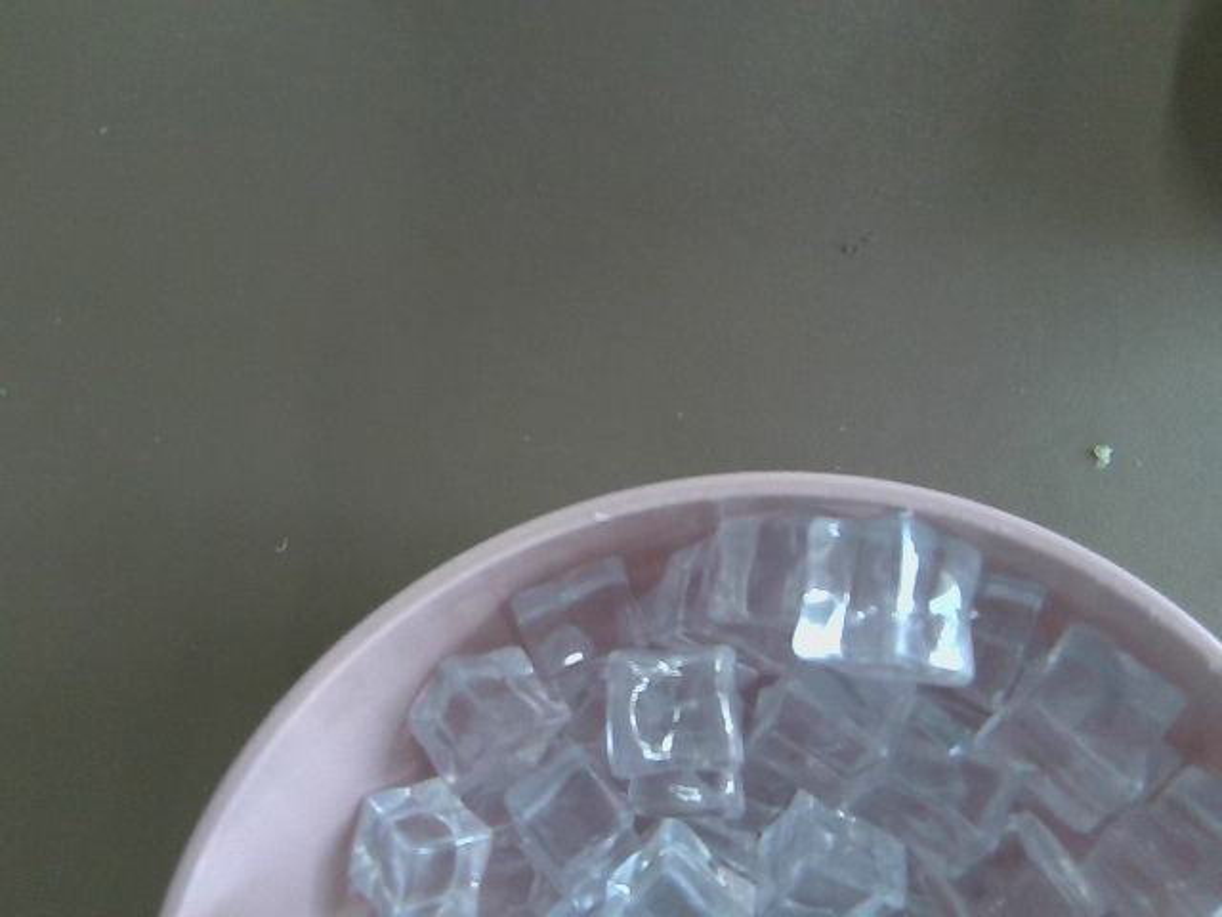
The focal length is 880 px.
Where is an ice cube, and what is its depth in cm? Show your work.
Position in the image: (422, 849)
Opposite edges: (354, 847), (491, 847)
Apparent span = 491 - 354 = 137 px
Actual span ≈ 2.8 cm
Distance from the camera = focal length * actual span / apparent span = 880 * 2.8 / 137 = 18.0 cm
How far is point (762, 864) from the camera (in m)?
0.181
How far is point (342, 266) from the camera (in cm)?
23.8
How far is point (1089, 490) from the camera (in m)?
0.232
